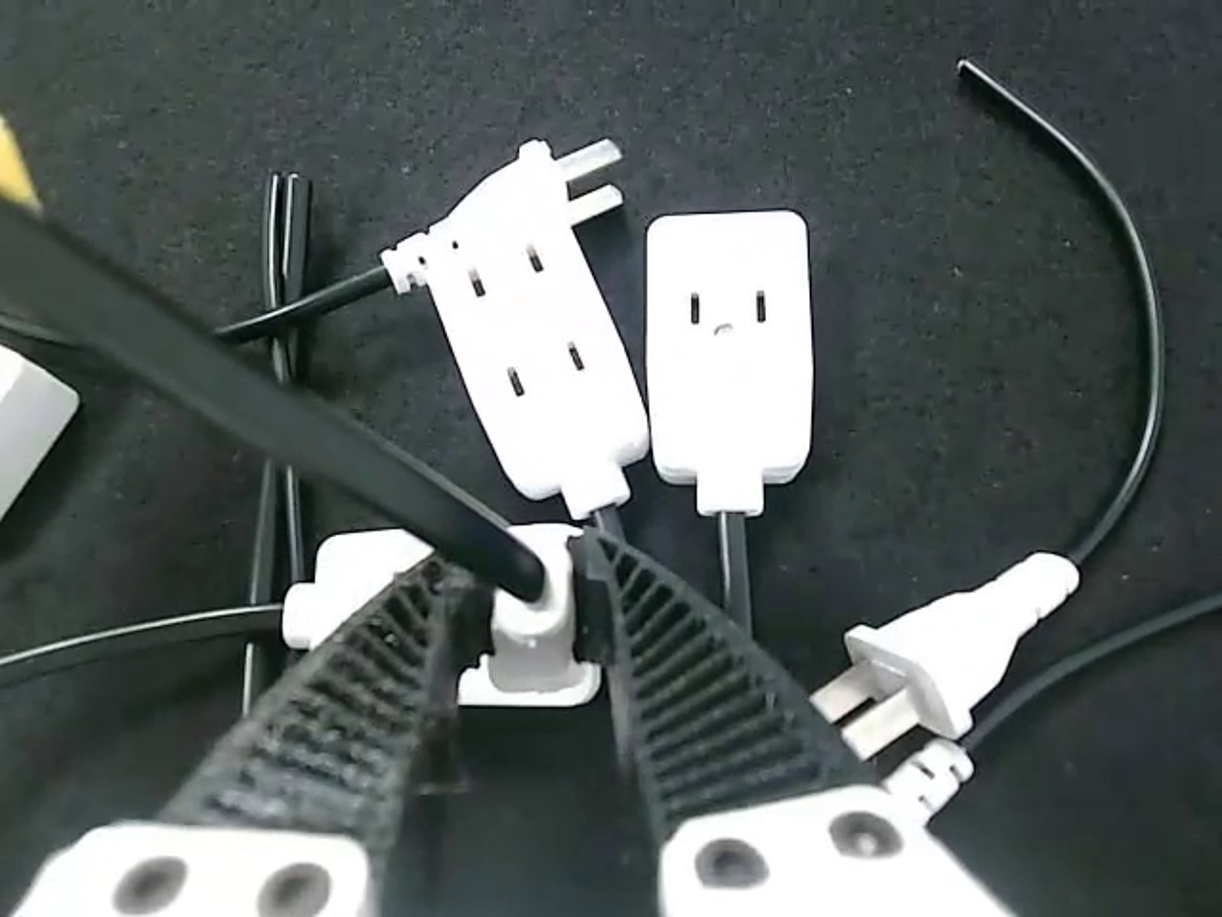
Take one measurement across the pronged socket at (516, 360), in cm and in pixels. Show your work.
Real span ≈ 6.6 cm
Edge pixels: (497, 171), (531, 499)
Span in pixels = √((531 − 497)² + (499 − 171)²) = 330 px
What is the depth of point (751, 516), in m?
0.163
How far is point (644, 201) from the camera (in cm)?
18.8
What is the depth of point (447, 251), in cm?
16.9
